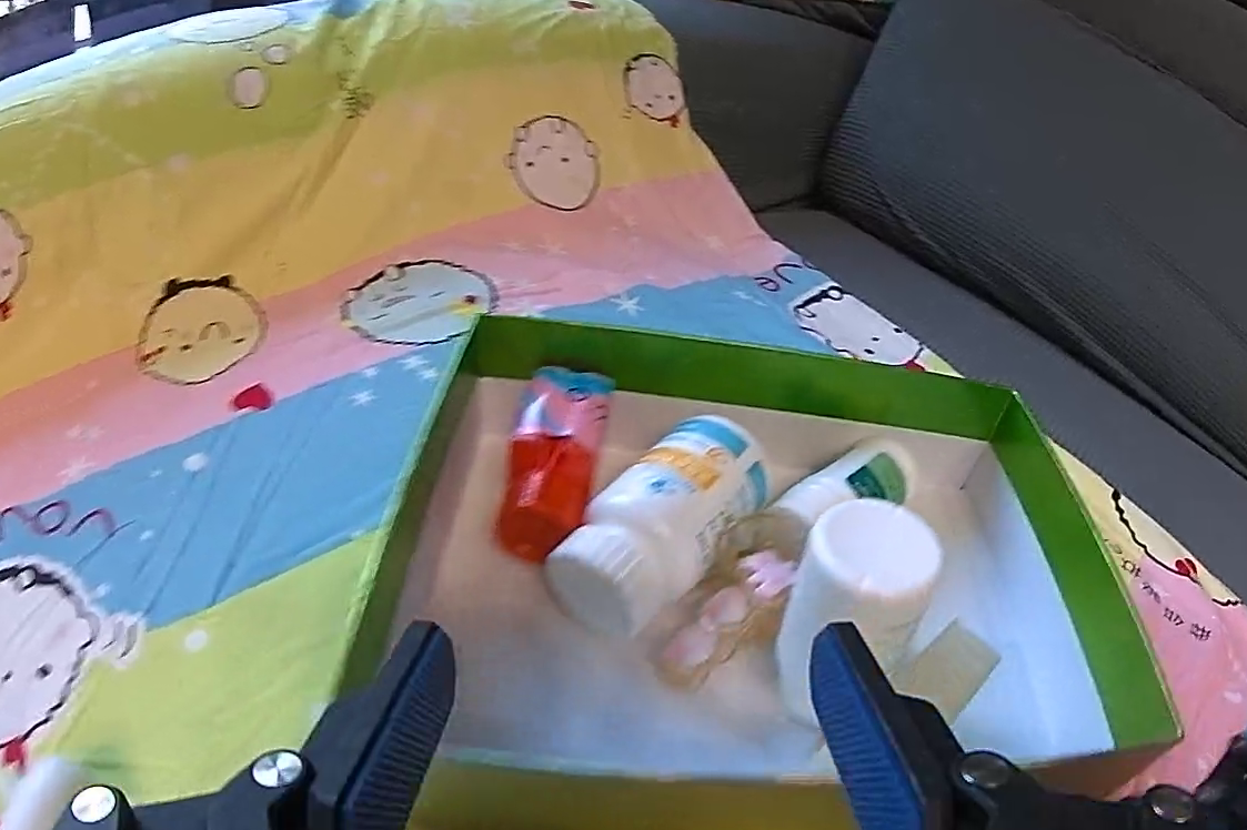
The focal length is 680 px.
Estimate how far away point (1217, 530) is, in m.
0.409
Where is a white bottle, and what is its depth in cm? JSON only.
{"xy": [663, 525], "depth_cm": 24.9}
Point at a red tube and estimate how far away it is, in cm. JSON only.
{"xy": [546, 481], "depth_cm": 26.1}
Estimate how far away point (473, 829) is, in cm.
19.3
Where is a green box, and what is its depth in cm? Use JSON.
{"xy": [741, 358], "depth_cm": 30.6}
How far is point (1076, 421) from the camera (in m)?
0.489
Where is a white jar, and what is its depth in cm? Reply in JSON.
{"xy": [863, 603], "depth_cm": 18.8}
